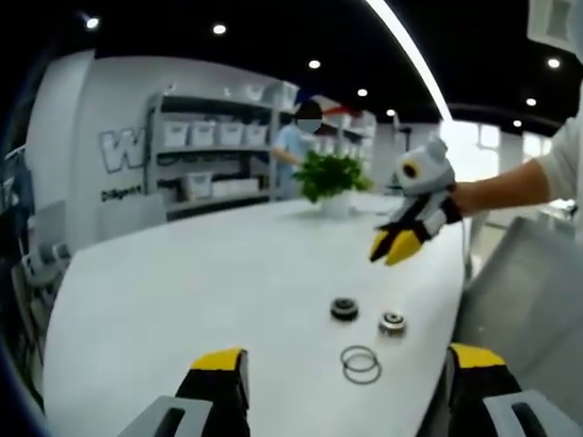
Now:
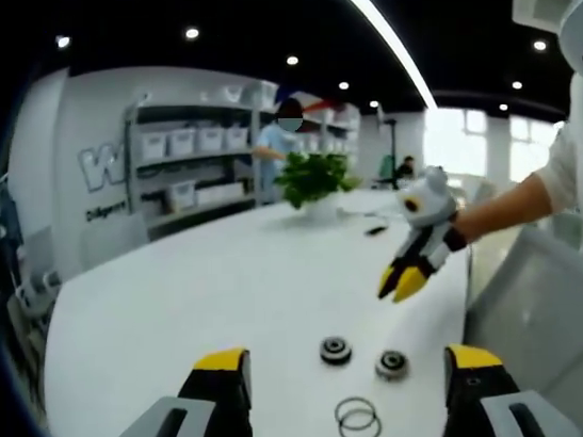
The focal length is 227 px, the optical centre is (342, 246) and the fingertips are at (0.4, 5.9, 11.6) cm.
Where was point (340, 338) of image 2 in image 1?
[348, 299]
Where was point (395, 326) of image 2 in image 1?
[397, 293]
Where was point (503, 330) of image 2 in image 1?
[496, 310]
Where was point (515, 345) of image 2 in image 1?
[506, 323]
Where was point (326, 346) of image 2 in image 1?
[337, 303]
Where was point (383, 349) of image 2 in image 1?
[385, 309]
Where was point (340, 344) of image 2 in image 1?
[348, 302]
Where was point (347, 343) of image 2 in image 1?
[355, 304]
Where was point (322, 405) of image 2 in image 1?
[329, 354]
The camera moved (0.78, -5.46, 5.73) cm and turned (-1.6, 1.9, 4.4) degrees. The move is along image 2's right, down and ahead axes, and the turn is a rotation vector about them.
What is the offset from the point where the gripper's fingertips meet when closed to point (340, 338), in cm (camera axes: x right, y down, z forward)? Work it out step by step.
Match in image 1: (348, 299)
Lens distortion: too large to triangulate
Depth ≈ 29.4 cm
Right of the camera ≈ -0.3 cm
Down from the camera ≈ 12.7 cm
Offset = (right, down, depth) - fingertips = (-0.3, 12.7, 29.4) - (0.4, 5.9, 11.6) = (-0.7, 6.8, 17.8) cm
Is that point where the fingertips would close? no
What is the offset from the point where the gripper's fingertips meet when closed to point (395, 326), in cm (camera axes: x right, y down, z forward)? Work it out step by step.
Match in image 1: (397, 293)
Lens distortion: too large to triangulate
Depth ≈ 34.1 cm
Right of the camera ≈ 8.5 cm
Down from the camera ≈ 12.9 cm
Offset = (right, down, depth) - fingertips = (8.5, 12.9, 34.1) - (0.4, 5.9, 11.6) = (8.1, 7.0, 22.5) cm
Is that point where the fingertips would close? no
